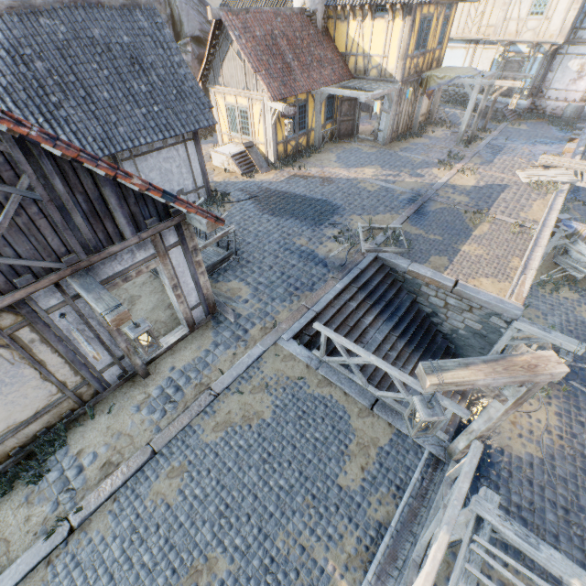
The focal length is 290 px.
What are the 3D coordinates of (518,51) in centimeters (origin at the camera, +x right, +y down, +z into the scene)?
(1456, -1557, 1891)

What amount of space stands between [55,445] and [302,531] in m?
4.70

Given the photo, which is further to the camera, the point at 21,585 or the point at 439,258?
the point at 439,258

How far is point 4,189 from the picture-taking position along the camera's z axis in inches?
135

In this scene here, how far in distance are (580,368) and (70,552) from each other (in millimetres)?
14420

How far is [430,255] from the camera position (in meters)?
9.43

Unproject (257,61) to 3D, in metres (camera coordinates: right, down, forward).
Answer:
(-1.50, -9.81, 12.43)

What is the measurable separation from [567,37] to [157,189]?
26177mm

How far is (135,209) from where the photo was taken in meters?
4.72

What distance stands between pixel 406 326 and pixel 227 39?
551 inches

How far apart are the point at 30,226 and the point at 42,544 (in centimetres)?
470

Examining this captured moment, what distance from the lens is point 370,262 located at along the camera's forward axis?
9.27m

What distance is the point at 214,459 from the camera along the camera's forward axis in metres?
5.25

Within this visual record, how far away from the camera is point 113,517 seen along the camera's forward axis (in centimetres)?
468

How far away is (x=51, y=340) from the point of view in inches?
190

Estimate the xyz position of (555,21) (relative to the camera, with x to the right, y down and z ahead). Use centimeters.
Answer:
(1536, -1590, 1716)

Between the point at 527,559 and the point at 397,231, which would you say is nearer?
the point at 527,559

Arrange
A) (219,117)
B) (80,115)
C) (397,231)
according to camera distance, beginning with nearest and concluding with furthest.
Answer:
(80,115) → (397,231) → (219,117)

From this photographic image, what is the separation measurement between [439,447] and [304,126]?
610 inches

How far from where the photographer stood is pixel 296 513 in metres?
4.67

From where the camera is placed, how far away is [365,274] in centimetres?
905

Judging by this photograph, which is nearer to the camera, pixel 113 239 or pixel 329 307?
pixel 113 239

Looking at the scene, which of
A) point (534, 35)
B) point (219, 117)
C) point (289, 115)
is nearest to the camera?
point (289, 115)
